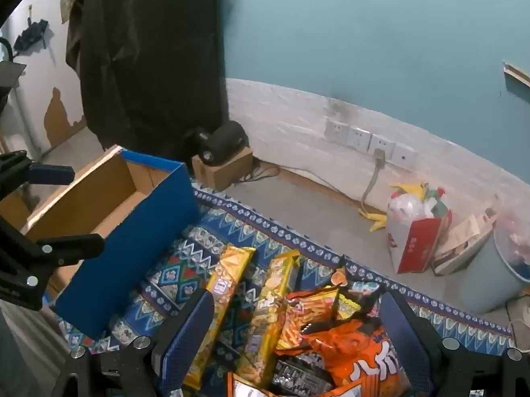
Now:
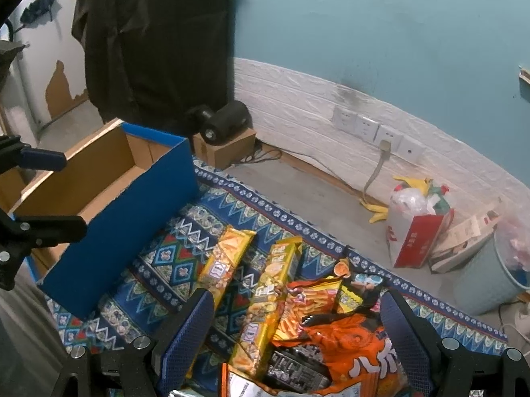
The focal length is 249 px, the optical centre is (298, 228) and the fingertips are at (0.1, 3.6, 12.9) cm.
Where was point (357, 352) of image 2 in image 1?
[356, 356]
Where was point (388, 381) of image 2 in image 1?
[389, 383]
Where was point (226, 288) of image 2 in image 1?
[229, 303]
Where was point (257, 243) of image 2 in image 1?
[257, 259]
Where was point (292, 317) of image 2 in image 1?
[293, 327]
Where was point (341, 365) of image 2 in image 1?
[342, 370]
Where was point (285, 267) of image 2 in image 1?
[284, 280]
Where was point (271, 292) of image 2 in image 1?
[271, 304]
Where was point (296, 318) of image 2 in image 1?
[296, 327]
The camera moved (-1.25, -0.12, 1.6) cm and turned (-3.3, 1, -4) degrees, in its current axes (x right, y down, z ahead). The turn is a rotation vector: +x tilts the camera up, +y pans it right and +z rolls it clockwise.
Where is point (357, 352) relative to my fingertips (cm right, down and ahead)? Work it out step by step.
Match in image 1: (356, 356)
Lens distortion: too large to triangulate
Depth ≈ 22.2 cm
Right of the camera ≈ 5.9 cm
Down from the camera ≈ 12.4 cm
From the fingertips = (right, down, depth) − fingertips = (5.9, 12.4, 22.2) − (0.1, 3.6, 12.9) = (5.8, 8.8, 9.3) cm
Between the fingers? no
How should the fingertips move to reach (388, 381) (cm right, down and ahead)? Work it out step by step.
Match in image 1: (389, 383)
Lens distortion: too large to triangulate
Depth ≈ 21.5 cm
Right of the camera ≈ 9.6 cm
Down from the camera ≈ 16.3 cm
From the fingertips = (right, down, depth) − fingertips = (9.6, 16.3, 21.5) − (0.1, 3.6, 12.9) = (9.5, 12.7, 8.6) cm
Between the fingers? no
